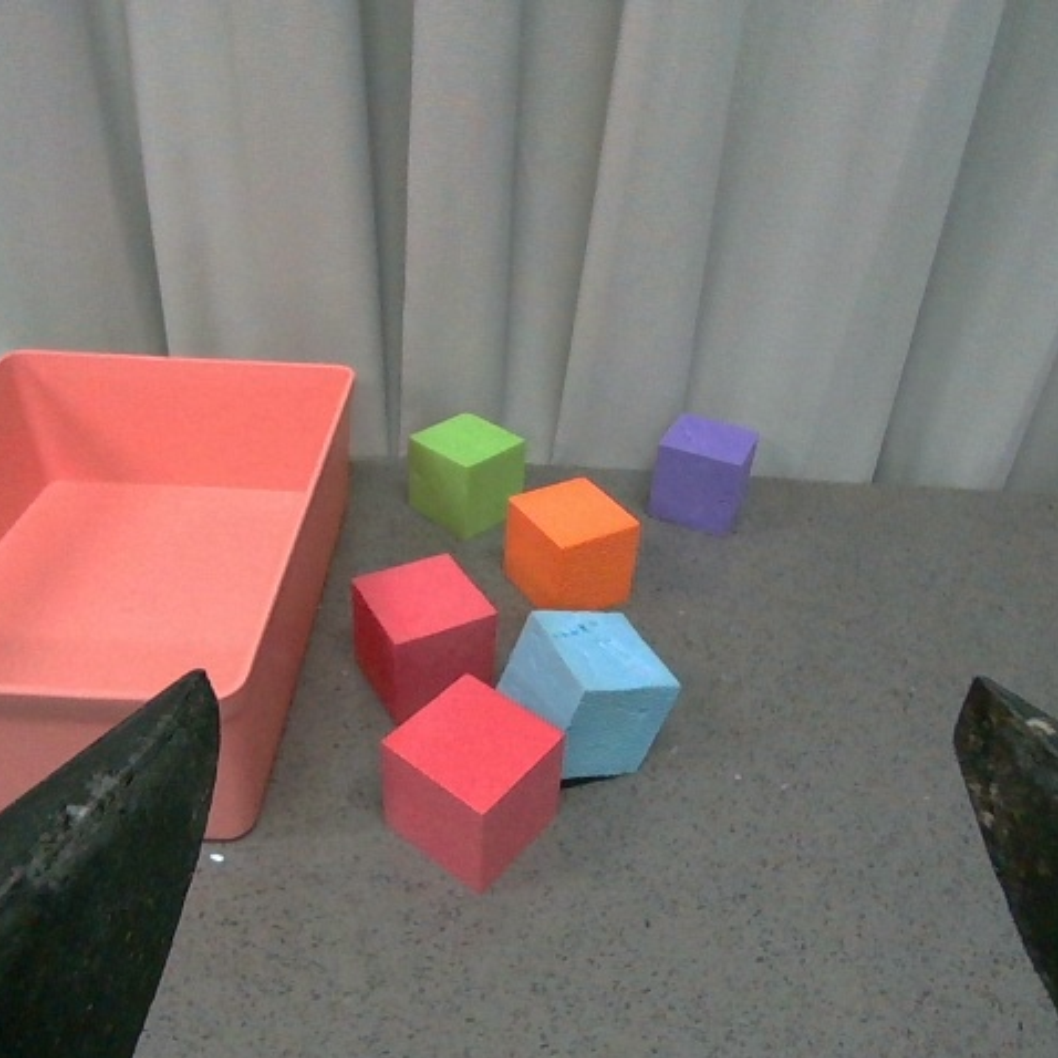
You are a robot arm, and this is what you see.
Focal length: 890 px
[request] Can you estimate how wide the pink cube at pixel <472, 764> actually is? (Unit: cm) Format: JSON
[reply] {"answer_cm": 8.2}
